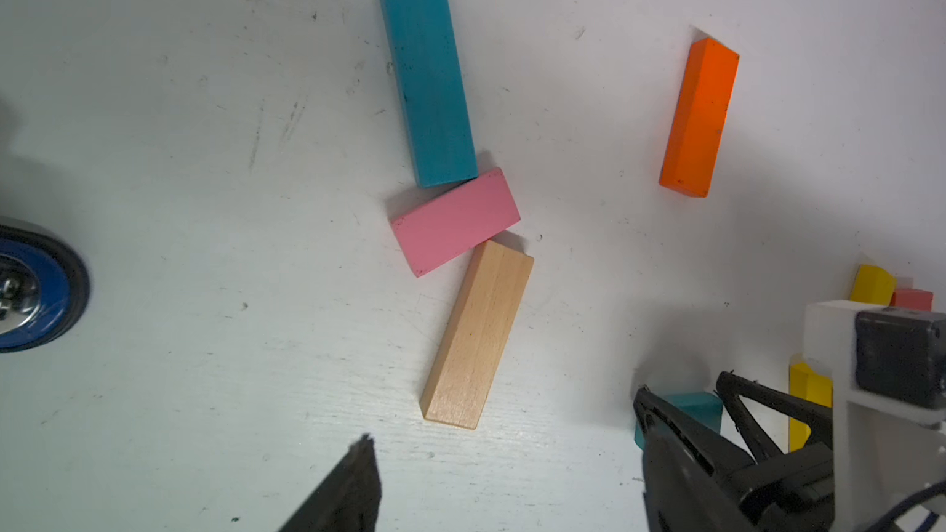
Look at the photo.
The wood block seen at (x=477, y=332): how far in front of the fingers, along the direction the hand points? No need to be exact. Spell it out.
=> ten centimetres
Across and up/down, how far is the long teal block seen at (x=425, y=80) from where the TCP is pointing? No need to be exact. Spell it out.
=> four centimetres to the left and six centimetres up
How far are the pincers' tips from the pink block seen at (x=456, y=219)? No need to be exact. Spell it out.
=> twelve centimetres
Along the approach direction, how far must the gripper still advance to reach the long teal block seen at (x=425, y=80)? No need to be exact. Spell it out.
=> fourteen centimetres
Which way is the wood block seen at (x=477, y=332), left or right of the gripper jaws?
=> left
